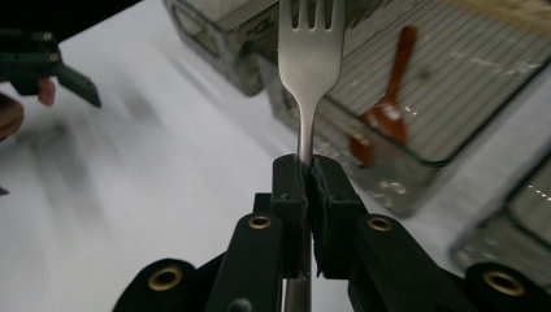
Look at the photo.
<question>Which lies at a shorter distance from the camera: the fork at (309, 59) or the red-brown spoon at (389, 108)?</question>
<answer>It's the fork.</answer>
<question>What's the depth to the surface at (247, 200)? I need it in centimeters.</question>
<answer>22.6 cm or so.</answer>
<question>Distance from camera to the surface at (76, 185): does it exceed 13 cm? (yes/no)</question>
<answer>Yes</answer>
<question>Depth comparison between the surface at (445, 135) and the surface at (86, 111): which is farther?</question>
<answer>That would be the surface at (86, 111).</answer>
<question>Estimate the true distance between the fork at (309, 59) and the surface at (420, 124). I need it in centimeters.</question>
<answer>About 17.9 cm.</answer>
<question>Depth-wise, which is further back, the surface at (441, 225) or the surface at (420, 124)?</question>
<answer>Looks like the surface at (420, 124).</answer>
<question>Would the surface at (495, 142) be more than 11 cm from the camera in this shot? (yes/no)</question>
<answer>Yes</answer>
